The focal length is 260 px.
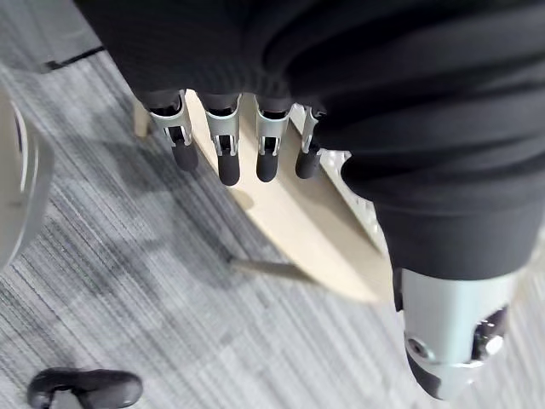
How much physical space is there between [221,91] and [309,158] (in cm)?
6.6

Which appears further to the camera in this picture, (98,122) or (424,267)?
(98,122)

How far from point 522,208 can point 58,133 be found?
0.595 m

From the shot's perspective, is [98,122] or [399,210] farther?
[98,122]

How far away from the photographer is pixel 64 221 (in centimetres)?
45.1

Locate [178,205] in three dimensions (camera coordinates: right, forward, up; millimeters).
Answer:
(-208, 533, 13)

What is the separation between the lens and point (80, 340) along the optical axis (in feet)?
1.494

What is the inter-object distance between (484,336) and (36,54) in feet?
2.078

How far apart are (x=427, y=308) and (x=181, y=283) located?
1.763 feet

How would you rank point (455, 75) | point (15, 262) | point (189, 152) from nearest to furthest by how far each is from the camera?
point (455, 75), point (189, 152), point (15, 262)

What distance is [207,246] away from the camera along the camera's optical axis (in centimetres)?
55.6

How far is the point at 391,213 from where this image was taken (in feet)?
0.205

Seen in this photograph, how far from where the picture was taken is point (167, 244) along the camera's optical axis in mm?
523

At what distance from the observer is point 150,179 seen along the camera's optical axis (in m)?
0.511

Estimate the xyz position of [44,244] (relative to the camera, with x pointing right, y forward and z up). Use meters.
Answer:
(-0.398, 0.438, -0.056)

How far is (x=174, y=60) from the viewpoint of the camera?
0.067 meters

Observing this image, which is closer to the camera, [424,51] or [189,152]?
[424,51]

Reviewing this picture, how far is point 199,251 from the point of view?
550 millimetres

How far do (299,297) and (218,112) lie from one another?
61.0cm

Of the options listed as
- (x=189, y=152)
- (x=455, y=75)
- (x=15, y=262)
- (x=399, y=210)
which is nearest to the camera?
(x=455, y=75)

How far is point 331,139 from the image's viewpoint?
0.063 meters

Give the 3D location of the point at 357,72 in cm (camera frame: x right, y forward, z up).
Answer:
(1.4, 4.6, 2.5)

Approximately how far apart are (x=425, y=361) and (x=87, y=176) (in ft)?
1.839
